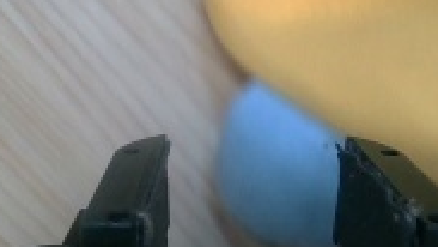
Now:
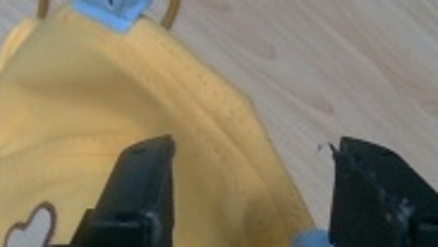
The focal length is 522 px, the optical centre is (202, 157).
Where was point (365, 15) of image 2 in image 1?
out of view
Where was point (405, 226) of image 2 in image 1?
on the gripper
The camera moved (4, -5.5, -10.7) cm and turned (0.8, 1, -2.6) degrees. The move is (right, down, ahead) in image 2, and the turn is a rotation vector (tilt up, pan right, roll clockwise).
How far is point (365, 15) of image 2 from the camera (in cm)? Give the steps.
Match in image 1: out of view, so can't triangulate
Estimated depth: about 35.4 cm
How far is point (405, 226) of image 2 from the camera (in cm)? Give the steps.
Match in image 1: it moves with the camera, so can't triangulate
Estimated depth: about 7.4 cm
